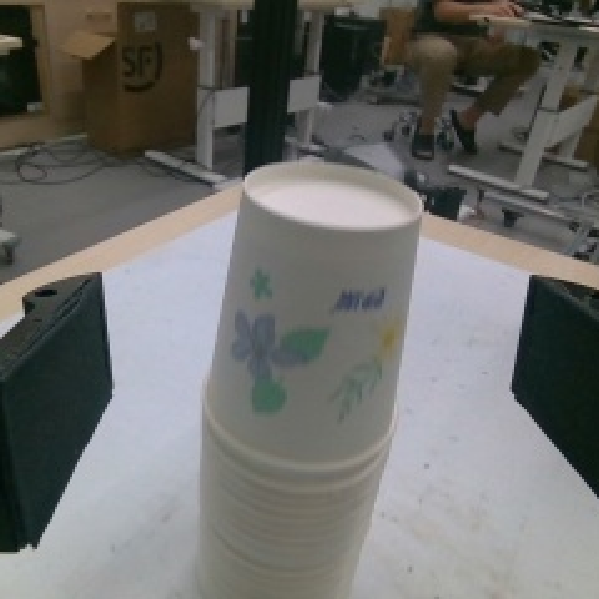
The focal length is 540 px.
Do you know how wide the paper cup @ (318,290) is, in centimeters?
5.5 centimeters.
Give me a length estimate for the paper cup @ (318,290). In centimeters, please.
9.3 centimeters.
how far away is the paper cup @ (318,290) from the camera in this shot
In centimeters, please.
14.6 centimeters.
